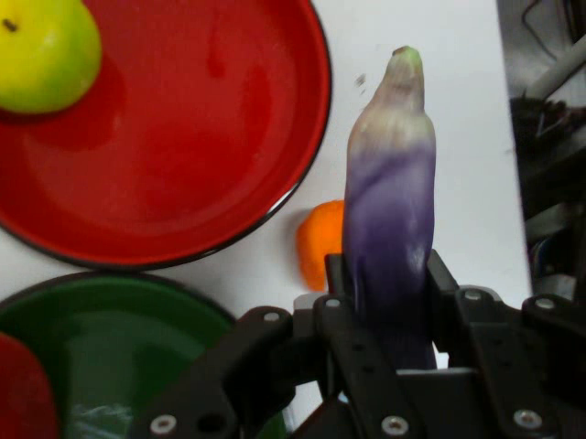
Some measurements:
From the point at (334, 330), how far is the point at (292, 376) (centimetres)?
~2.4 cm.
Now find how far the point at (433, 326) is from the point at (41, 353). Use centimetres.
~24.3 cm.
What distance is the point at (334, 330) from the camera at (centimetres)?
~12.8 cm.
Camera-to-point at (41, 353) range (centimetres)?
~31.9 cm.
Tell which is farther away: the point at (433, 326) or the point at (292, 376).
The point at (433, 326).
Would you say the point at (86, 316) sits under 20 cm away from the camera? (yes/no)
No.
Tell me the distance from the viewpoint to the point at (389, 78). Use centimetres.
~17.6 cm.
